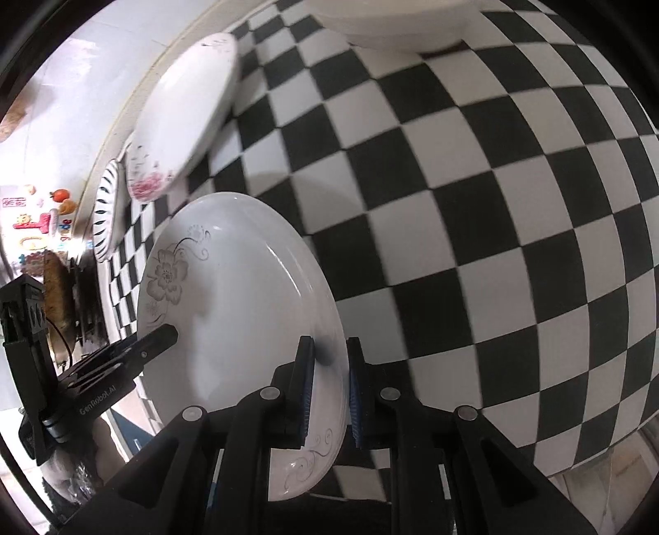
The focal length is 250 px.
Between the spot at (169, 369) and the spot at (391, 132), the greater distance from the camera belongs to the spot at (169, 369).
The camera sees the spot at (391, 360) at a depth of 14 centimeters.
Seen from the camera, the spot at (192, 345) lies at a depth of 18 centimeters.
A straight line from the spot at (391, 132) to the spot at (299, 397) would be 15 centimeters long.
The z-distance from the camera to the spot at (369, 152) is 14 centimeters.
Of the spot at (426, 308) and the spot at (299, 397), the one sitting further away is the spot at (426, 308).
